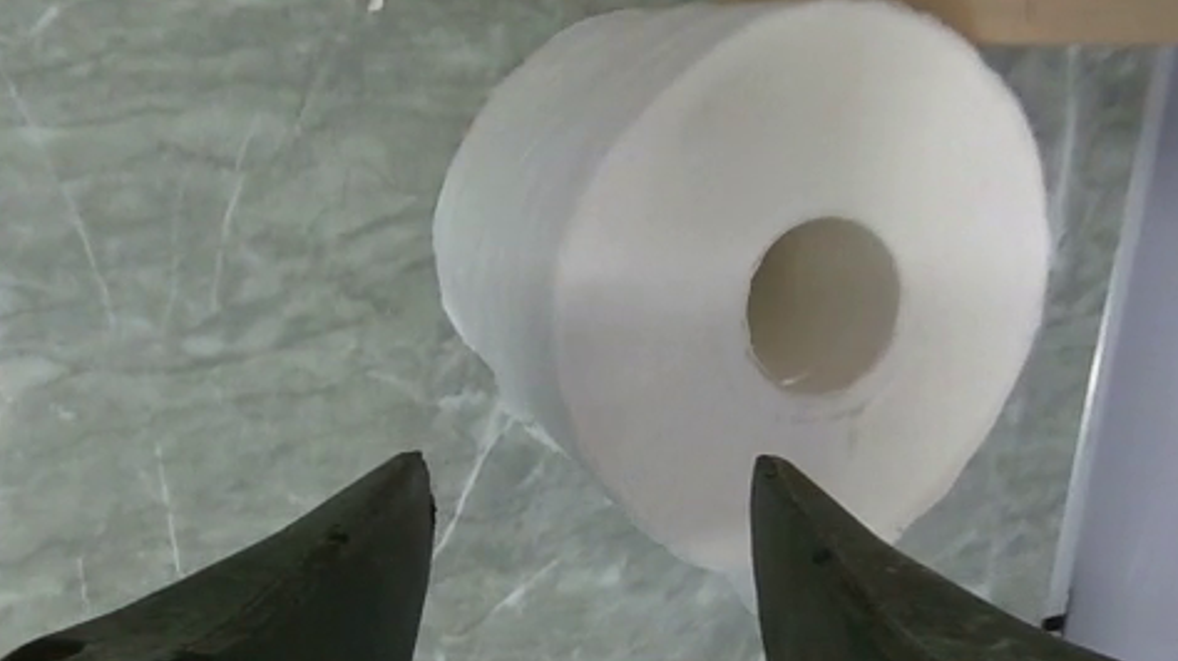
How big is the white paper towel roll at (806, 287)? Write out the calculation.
Physical size ≈ 13.4 cm
Endpoints: (545, 47), (978, 446)
Size in pixels = √((978 − 545)² + (446 − 47)²) = 589 px
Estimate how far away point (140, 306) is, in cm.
23.6
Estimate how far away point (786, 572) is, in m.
0.113
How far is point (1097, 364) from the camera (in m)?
0.360
